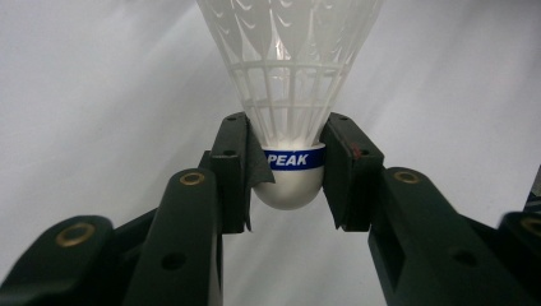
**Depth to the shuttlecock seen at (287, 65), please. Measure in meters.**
0.081 m, roughly.

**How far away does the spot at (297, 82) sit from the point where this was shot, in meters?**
Its depth is about 0.084 m.

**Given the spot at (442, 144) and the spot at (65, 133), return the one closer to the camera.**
I'd say the spot at (65, 133).

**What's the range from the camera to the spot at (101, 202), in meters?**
It's about 0.141 m away.

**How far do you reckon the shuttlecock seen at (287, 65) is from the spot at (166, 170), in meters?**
Best guess: 0.110 m.

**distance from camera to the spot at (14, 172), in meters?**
It's roughly 0.132 m from the lens.

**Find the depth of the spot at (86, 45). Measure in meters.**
0.175 m or so.

